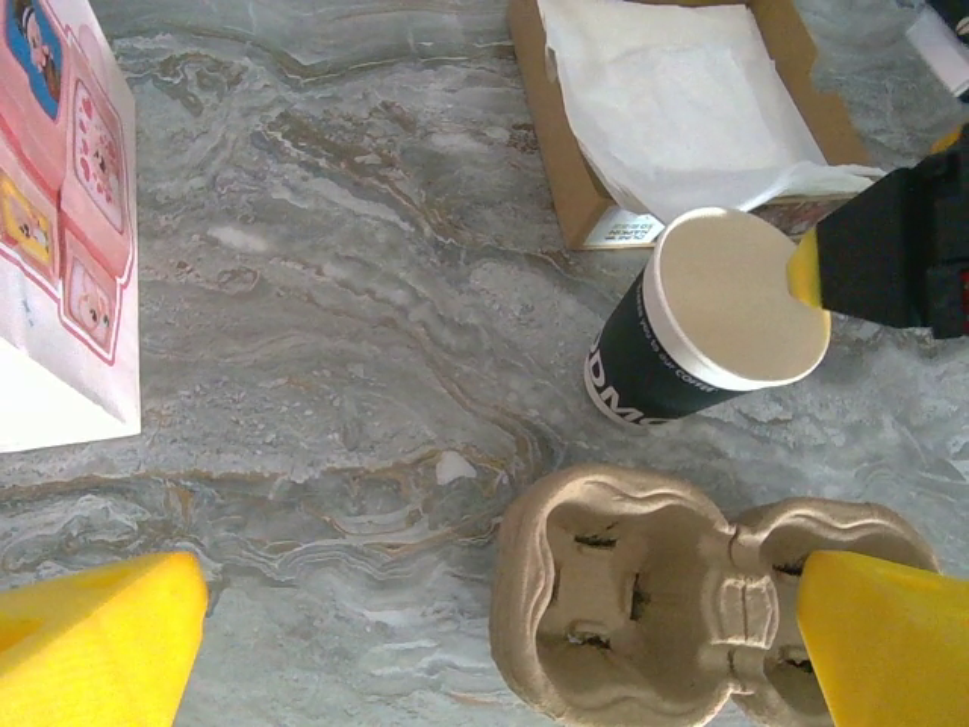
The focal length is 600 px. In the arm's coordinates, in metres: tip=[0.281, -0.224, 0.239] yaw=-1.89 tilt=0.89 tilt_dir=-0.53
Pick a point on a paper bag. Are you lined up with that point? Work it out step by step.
Paper bag: at (68, 226)
Going straight down, the gripper lands at: (387, 612)
Gap right in the picture ≈ -0.146 m
Gap up in the picture ≈ 0.141 m
Picture right, in the arm's axes = (cos(yaw), sin(yaw)) = (cos(-1.89), sin(-1.89)) = (-0.314, -0.949)
Picture up, in the arm's axes = (-sin(yaw), cos(yaw)) = (0.949, -0.314)
Move = gap right × picture right + gap up × picture up = -0.146 × (-0.314, -0.949) + 0.141 × (0.949, -0.314) = (0.180, 0.094) m
New position = tip + move = (0.281, -0.224) + (0.180, 0.094) = (0.461, -0.130) m
Distance to move = √(0.180² + 0.094²) = 0.203 m
Lined up (within 0.02 m)? 0.203 ≥ 0.02, so no
